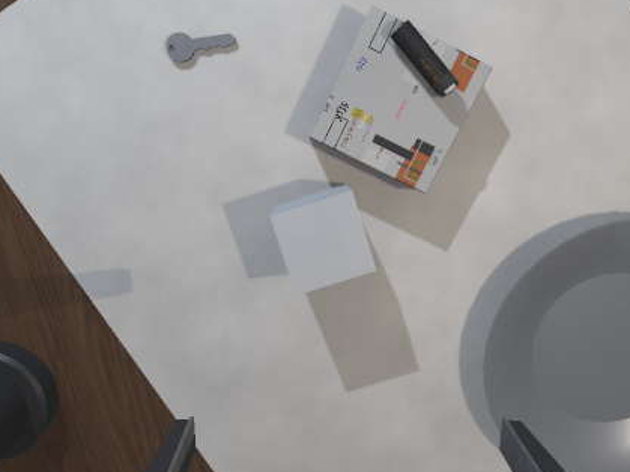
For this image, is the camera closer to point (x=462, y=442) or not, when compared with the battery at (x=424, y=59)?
No
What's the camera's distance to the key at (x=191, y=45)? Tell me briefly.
The camera is 12.8 inches from the key at (x=191, y=45).
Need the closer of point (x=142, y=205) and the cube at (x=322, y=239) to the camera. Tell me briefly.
Pretty sure it's the cube at (x=322, y=239).
